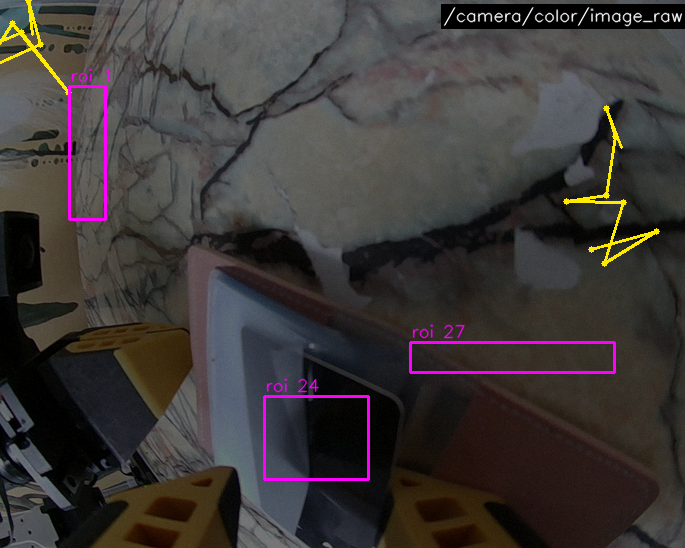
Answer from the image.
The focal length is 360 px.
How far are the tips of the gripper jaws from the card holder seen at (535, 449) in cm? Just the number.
5.7
